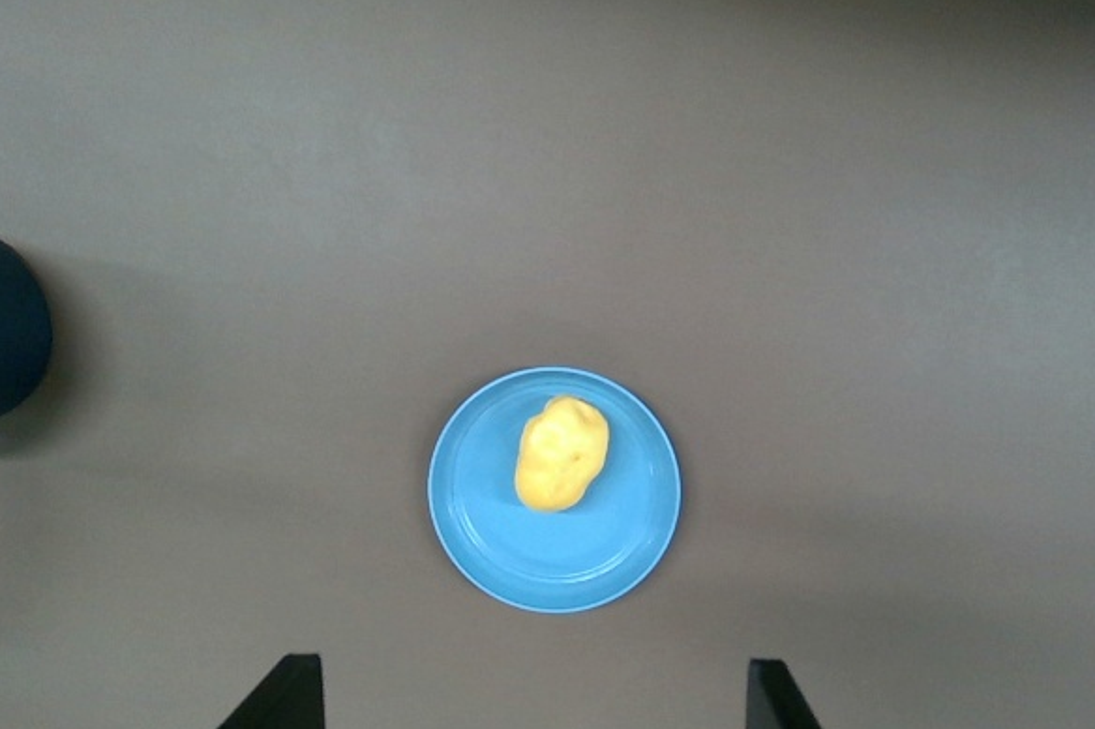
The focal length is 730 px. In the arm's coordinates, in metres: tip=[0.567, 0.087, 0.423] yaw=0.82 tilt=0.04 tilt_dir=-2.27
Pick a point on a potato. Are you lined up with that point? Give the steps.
Potato: at (561, 452)
Where the gripper would land: (588, 431)
Error right in the picture ≈ -0.020 m
Error up in the picture ≈ -0.016 m
Picture right, in the arm's axes = (cos(yaw), sin(yaw)) = (cos(0.82), sin(0.82)) = (0.682, 0.731)
Picture up, in the arm's axes = (-sin(yaw), cos(yaw)) = (-0.731, 0.682)
Move = error right × picture right + error up × picture up = -0.020 × (0.682, 0.731) + (-0.016) × (-0.731, 0.682) = (-0.002, -0.026) m
Target = tip + move = (0.567, 0.087) + (-0.002, -0.026) = (0.565, 0.061) m
Length of the move = √((-0.002)² + (-0.026)²) = 0.026 m
Lined up (within 0.02 m)? 0.026 ≥ 0.02, so no
